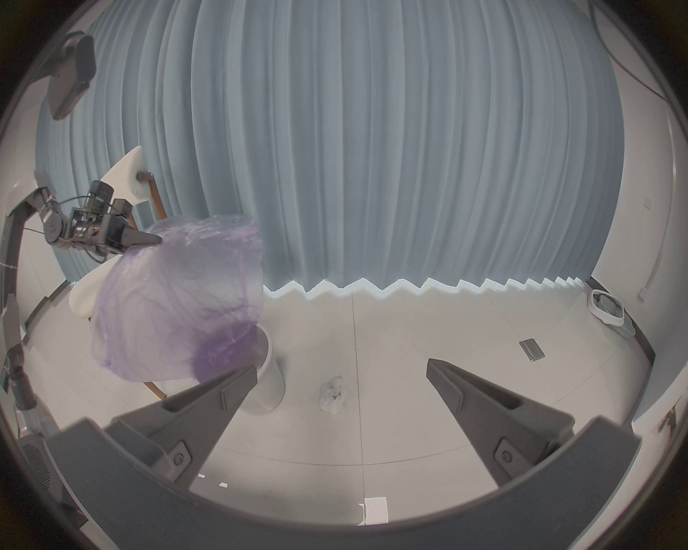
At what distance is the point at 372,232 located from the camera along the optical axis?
845 millimetres

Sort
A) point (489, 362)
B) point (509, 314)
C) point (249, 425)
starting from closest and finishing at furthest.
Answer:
point (249, 425) → point (489, 362) → point (509, 314)

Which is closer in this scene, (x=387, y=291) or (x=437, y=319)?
(x=437, y=319)

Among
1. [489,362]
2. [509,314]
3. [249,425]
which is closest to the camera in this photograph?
[249,425]

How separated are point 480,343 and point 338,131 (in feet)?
3.322

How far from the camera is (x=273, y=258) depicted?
2.860 ft

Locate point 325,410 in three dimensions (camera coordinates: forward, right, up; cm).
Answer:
(48.9, -5.4, -40.9)

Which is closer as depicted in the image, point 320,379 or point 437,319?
point 320,379

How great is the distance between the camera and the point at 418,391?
53.2cm

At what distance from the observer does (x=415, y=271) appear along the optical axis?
933mm

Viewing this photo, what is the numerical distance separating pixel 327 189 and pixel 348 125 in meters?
0.264

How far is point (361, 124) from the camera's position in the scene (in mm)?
582

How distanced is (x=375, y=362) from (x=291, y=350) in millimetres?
324

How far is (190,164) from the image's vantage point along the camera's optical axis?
1.968ft

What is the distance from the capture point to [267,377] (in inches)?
15.75

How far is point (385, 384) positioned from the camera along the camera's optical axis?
1.842 feet

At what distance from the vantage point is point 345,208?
72.5cm

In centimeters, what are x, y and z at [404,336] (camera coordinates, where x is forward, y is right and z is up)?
(72.8, 25.4, -24.6)

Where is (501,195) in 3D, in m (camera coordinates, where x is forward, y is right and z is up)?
(0.666, 0.753, 0.386)

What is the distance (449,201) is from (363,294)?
0.610m

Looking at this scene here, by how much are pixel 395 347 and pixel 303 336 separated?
0.376m

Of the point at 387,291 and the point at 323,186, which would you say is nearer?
the point at 323,186

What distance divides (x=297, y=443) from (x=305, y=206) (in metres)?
0.830
